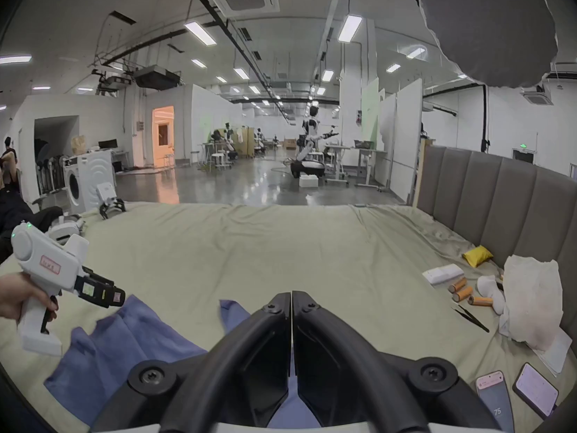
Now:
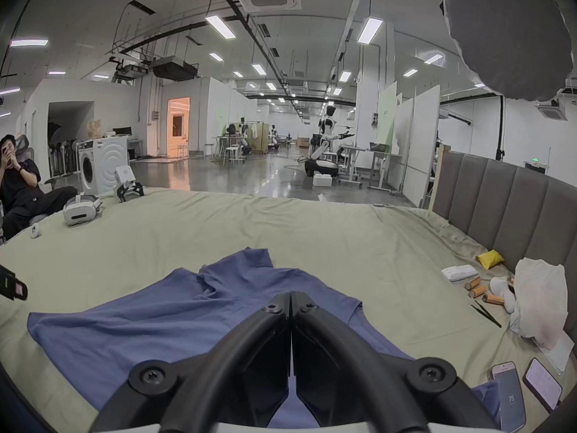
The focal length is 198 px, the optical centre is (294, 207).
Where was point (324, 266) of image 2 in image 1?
[295, 277]
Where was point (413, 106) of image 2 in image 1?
[396, 101]
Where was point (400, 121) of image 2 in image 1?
[384, 117]
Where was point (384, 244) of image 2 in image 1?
[362, 248]
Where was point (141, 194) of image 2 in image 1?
[122, 210]
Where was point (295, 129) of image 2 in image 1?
[281, 131]
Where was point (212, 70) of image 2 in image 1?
[195, 77]
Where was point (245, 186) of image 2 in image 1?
[233, 192]
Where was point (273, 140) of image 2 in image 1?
[259, 143]
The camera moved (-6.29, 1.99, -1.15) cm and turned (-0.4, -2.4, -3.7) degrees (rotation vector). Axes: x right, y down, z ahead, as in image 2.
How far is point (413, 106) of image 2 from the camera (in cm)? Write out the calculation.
In image 1: (396, 101)
Lens distortion: too large to triangulate
Estimated depth ≈ 267.0 cm
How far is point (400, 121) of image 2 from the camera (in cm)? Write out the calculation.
In image 1: (384, 117)
Lens distortion: too large to triangulate
Estimated depth ≈ 326.8 cm
